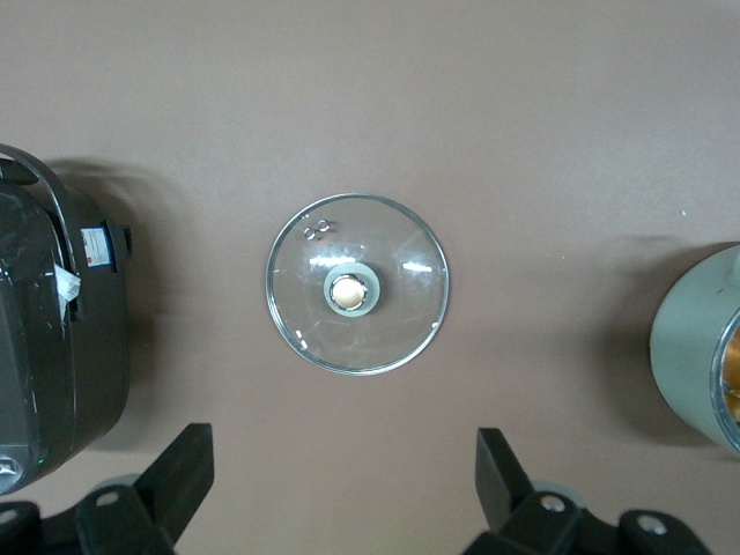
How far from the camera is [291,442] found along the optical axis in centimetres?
63.4

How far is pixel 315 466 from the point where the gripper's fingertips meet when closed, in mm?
517

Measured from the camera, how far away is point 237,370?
24.67 inches

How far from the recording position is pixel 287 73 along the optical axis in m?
0.565

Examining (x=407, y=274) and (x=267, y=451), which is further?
(x=267, y=451)

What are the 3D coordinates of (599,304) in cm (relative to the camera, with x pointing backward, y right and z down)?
(-56.9, 28.8, 2.8)

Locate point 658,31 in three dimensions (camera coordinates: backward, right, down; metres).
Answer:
(-0.520, 0.333, -0.293)

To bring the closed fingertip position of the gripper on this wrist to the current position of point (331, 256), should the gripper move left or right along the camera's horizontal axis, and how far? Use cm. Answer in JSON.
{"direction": "left", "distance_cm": 4.5}

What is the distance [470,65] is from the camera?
1.785 feet

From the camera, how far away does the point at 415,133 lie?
0.561 m

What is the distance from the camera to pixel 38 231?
18.18 inches

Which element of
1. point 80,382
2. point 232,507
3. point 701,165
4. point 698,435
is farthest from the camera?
point 232,507

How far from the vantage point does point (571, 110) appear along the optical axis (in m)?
0.540

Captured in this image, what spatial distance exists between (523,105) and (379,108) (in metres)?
0.176

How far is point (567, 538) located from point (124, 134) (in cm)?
67.3

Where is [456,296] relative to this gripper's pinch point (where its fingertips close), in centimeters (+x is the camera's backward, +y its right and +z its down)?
(-42.0, 11.8, -4.4)

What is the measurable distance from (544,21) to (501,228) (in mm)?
249

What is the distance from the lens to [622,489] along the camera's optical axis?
0.598m

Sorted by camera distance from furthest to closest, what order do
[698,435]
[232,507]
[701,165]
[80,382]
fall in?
[232,507]
[698,435]
[701,165]
[80,382]

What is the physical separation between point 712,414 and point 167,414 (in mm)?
673

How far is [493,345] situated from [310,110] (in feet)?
1.260

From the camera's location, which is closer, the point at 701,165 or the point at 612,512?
the point at 701,165

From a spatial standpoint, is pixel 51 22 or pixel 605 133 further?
pixel 51 22

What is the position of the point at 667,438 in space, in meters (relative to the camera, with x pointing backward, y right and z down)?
(-0.584, 0.387, 0.206)

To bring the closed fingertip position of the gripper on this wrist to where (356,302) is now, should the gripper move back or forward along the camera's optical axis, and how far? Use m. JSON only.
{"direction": "forward", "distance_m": 0.372}

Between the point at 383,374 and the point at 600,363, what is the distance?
0.931 feet

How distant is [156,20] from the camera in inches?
22.43
